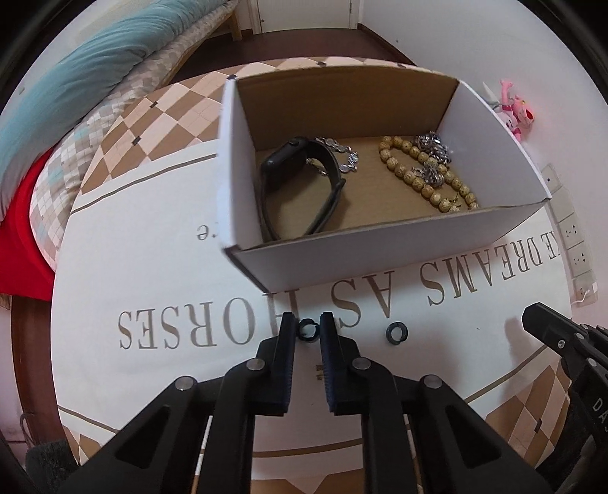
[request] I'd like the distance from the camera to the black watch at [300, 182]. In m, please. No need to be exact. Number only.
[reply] 0.16
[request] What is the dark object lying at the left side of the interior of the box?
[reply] A black wristband or watch
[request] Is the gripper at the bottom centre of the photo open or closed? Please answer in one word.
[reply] Closed
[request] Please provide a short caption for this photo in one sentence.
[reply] A robotic gripper holds a small dark ring on a table in front of an open box of accessories.
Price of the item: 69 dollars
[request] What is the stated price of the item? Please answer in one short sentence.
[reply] The stated price of the item is 69 dollars.
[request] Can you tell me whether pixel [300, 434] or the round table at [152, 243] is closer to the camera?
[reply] pixel [300, 434]
